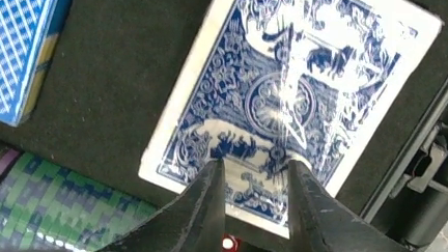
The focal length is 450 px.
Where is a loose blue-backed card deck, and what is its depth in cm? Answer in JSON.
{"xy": [303, 61], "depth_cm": 13.9}
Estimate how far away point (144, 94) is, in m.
0.15
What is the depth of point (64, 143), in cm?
15.5
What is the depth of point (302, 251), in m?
0.10
